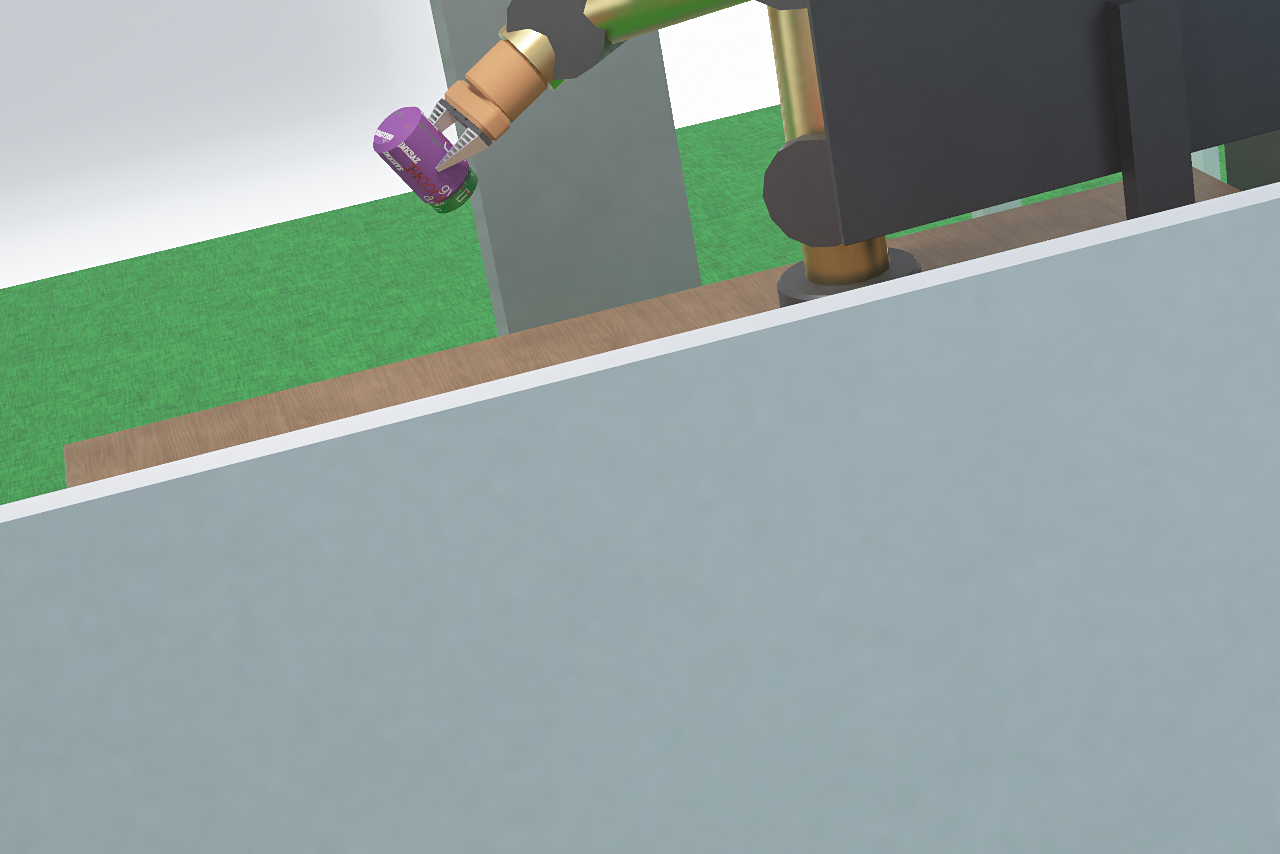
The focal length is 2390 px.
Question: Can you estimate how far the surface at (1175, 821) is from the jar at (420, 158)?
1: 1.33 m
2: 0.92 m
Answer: 1: 1.33 m

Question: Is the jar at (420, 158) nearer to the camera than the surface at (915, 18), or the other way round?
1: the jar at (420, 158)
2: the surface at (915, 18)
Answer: 2: the surface at (915, 18)

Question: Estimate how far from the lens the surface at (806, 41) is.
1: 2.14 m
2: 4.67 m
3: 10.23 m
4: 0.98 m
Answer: 1: 2.14 m

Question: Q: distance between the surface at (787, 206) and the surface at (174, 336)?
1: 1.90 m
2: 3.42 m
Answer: 2: 3.42 m

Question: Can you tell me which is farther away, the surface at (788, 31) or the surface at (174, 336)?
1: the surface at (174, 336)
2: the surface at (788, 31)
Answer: 1: the surface at (174, 336)

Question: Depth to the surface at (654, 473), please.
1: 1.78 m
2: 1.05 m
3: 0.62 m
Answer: 2: 1.05 m

